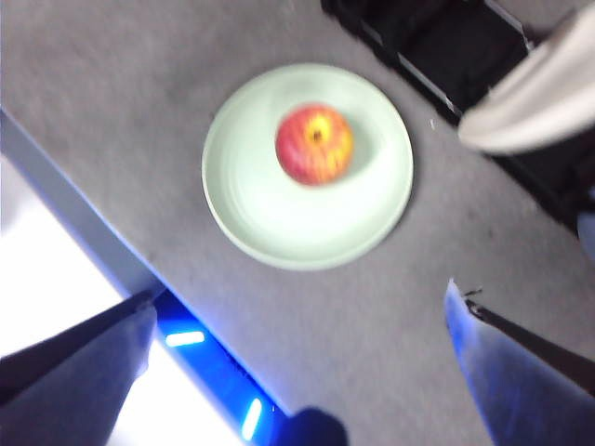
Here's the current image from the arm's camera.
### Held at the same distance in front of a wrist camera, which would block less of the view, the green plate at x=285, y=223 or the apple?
the apple

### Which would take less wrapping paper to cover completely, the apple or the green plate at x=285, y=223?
the apple

